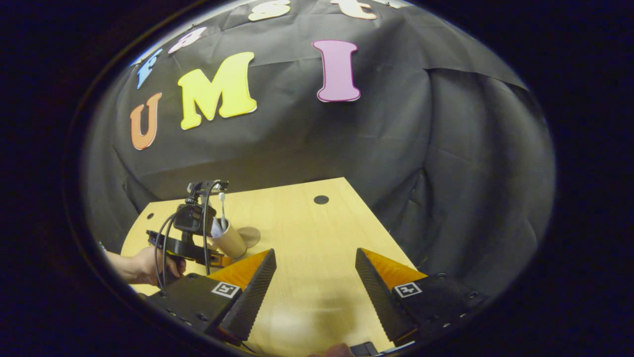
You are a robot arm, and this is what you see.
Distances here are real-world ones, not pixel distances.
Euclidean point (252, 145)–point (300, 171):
0.222 metres
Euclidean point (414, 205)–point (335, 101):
0.743 metres
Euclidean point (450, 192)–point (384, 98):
0.555 metres
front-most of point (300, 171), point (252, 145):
Point (252, 145)
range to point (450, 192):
0.568 metres
